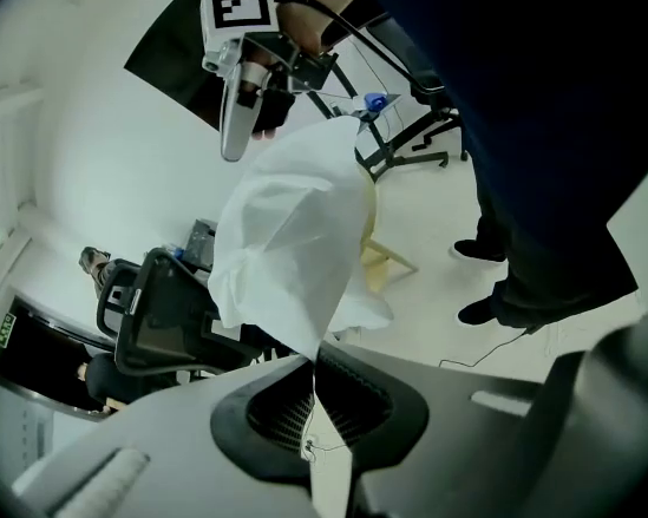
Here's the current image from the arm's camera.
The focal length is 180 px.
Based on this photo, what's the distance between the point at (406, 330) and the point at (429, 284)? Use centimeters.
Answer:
27.2
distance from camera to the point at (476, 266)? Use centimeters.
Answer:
77.2
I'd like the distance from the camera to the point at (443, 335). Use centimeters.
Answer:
75.2
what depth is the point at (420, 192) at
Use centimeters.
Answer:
111.1
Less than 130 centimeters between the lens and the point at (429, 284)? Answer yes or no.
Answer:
yes
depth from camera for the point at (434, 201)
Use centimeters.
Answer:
103.1
